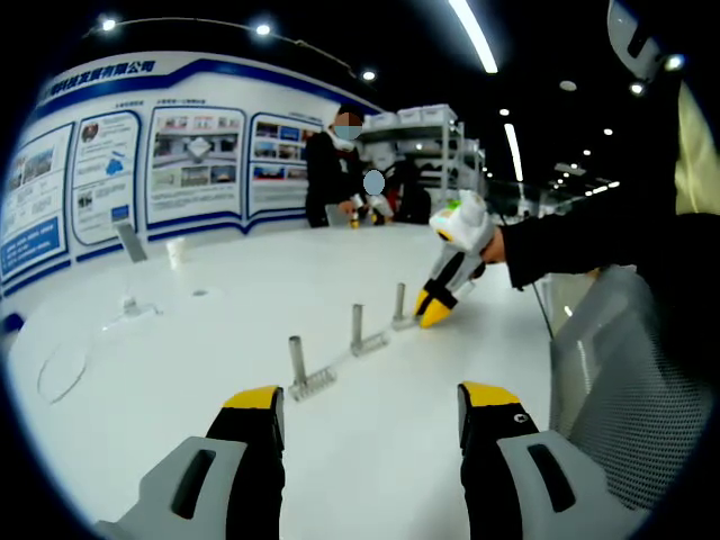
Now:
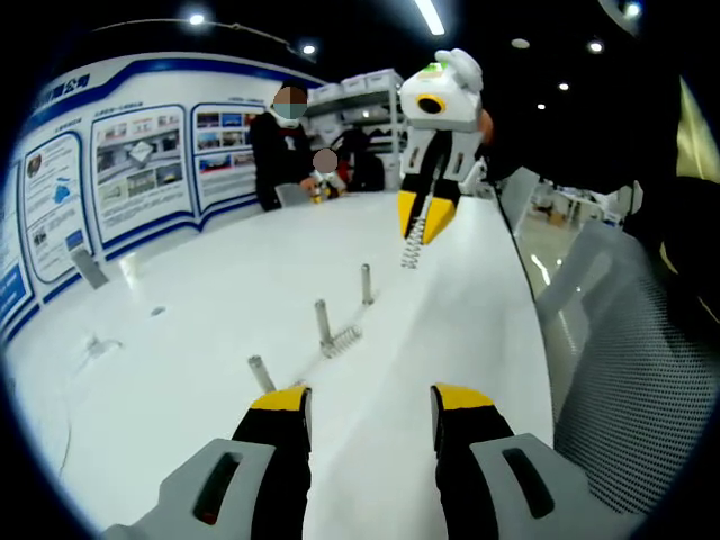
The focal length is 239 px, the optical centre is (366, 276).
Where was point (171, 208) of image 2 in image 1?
[220, 207]
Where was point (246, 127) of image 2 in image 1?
[303, 143]
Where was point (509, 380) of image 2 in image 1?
hidden
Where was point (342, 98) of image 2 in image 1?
[397, 128]
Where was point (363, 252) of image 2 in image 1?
[401, 274]
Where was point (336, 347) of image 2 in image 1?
[365, 348]
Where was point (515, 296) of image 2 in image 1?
[536, 331]
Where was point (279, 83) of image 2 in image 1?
[338, 105]
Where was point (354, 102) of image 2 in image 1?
[409, 134]
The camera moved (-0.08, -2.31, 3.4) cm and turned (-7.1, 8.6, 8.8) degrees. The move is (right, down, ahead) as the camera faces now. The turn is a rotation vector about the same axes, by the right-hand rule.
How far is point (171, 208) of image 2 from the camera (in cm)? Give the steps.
Match in image 1: (220, 207)
Lens distortion: too large to triangulate
Estimated depth ≈ 146.2 cm
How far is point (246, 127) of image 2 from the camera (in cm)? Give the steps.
Match in image 1: (303, 143)
Lens distortion: too large to triangulate
Estimated depth ≈ 191.1 cm
